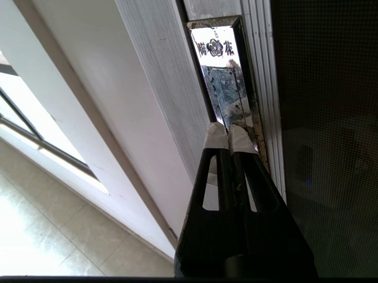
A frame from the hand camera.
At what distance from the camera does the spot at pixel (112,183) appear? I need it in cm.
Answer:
119cm
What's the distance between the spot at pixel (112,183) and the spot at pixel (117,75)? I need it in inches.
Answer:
29in
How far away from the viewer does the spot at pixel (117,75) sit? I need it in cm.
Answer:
57cm
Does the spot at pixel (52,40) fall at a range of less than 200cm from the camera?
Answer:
yes
